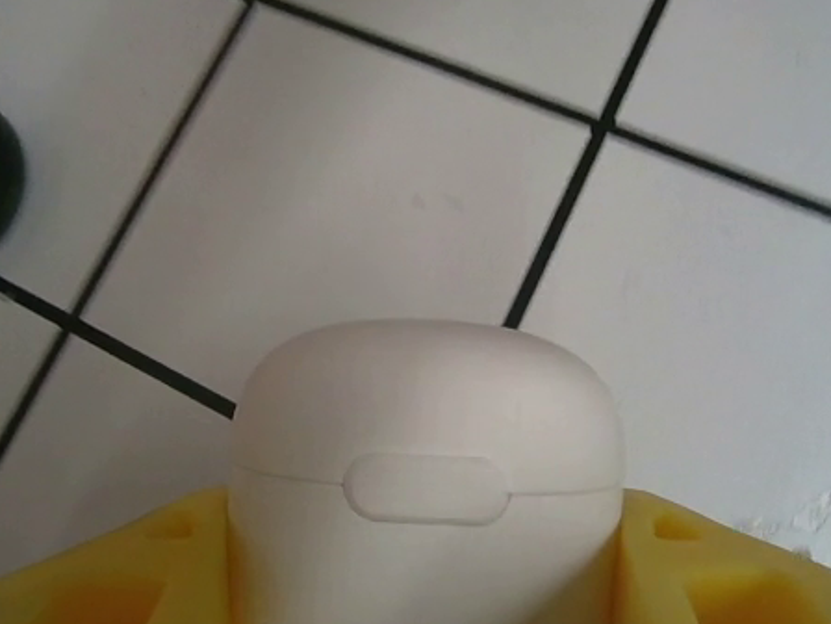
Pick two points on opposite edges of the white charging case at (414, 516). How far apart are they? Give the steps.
Real span ≈ 4.1 cm
Endpoints: (230, 516), (618, 516)
Apparent span = 618 − 230 = 388 px
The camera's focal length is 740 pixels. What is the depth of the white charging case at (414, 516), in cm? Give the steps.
Distance from the camera = focal length × real span ÷ apparent span = 740 × 4.1 ÷ 388 = 7.8 cm
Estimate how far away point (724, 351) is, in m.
0.16
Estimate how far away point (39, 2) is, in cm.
21.0
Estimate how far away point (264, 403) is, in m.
0.08
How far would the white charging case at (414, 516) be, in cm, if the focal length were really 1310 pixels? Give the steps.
Distance from the camera = focal length × real span ÷ apparent span = 1310 × 4.1 ÷ 388 = 13.8 cm
